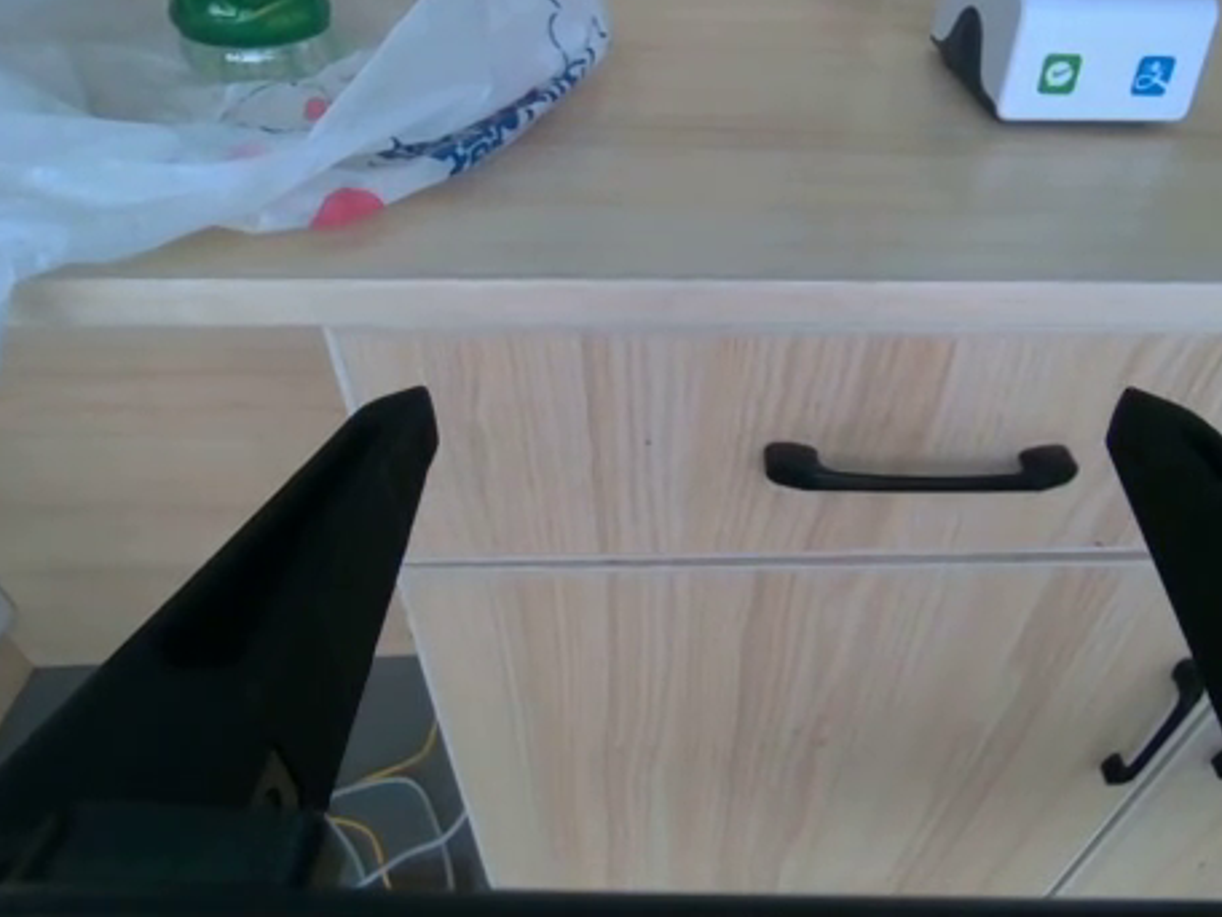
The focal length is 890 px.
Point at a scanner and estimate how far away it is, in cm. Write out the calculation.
Location: (1078, 17)
Opposite edges: (931, 37), (1212, 37)
Apparent span = 1212 - 931 = 281 px
Real span ≈ 13.4 cm
Depth = focal length · real span / apparent span = 890 · 13.4 / 281 = 42.4 cm
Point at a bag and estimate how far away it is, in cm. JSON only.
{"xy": [210, 138], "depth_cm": 29.8}
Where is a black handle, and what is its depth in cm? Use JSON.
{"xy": [917, 481], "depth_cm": 35.8}
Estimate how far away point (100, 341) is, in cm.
87.1
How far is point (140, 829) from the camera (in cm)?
6.5
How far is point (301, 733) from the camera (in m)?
0.089
